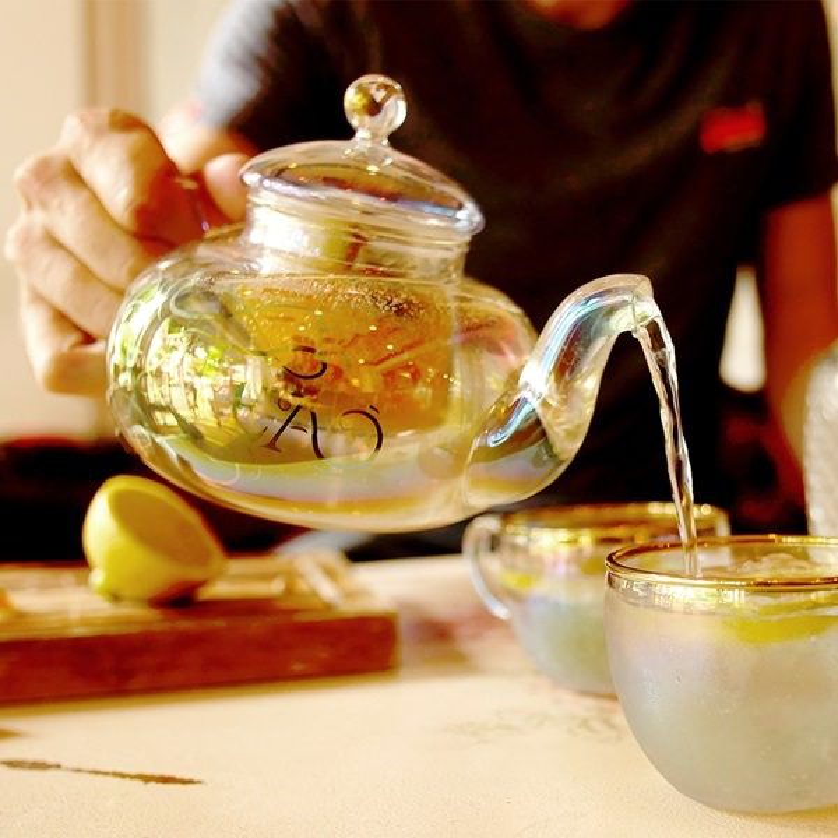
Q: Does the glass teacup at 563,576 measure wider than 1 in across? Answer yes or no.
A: Yes
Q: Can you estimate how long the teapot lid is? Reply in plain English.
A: 2.9 in end to end.
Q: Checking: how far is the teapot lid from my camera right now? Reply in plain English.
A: The teapot lid sits about 21.7 in away.
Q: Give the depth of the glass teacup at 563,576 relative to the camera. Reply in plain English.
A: The glass teacup at 563,576 sits about 23.8 in away.
